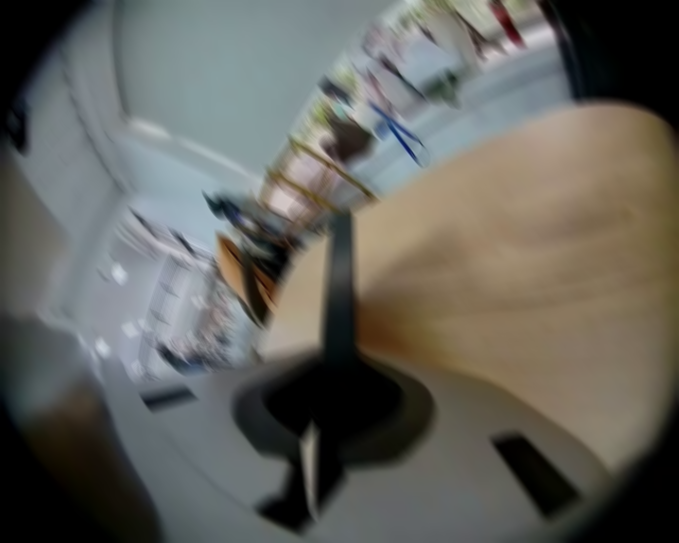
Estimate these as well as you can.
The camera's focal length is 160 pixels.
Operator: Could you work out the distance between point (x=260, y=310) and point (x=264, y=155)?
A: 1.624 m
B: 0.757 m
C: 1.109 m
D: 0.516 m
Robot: C
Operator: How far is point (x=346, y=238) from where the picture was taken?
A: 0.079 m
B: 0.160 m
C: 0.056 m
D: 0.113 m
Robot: D
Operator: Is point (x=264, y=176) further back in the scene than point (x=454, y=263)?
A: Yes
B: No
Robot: A
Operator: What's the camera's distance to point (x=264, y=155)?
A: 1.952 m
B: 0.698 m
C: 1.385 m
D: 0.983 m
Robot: D
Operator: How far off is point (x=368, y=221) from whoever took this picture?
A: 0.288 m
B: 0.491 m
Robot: A
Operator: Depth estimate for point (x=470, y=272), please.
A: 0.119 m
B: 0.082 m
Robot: A
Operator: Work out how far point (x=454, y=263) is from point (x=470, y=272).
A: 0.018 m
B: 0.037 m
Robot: A
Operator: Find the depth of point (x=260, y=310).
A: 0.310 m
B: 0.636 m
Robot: B
